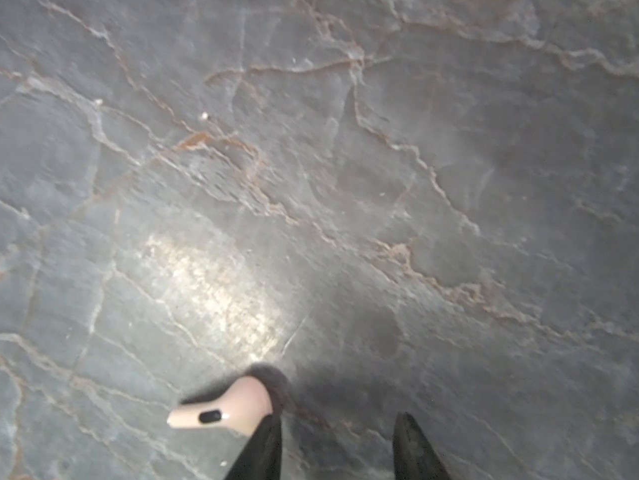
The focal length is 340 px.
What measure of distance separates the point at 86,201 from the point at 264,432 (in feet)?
0.278

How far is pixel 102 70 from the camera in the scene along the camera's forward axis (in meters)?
0.106

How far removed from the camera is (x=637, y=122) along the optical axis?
3.50 inches

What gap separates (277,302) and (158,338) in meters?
0.040

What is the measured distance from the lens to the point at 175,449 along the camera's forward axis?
11.0cm

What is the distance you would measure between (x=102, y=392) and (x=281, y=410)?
0.059 meters

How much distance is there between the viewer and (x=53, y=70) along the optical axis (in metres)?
0.108

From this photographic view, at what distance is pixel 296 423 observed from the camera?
10.5 cm

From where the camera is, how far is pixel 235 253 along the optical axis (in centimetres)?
10.4

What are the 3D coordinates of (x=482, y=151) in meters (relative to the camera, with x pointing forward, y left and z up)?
(0.094, -0.046, 0.023)

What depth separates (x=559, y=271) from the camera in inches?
3.67

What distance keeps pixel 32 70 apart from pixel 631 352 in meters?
0.195

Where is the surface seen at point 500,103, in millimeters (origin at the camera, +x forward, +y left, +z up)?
(93, -51, 36)

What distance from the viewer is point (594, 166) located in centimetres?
9.1

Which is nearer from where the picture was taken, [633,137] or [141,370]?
[633,137]

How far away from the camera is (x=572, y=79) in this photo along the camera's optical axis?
9.0 cm

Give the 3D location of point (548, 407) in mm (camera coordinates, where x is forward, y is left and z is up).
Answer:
(96, -68, -46)

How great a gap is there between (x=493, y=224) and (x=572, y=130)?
3.2cm

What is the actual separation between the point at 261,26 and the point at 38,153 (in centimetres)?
7.9
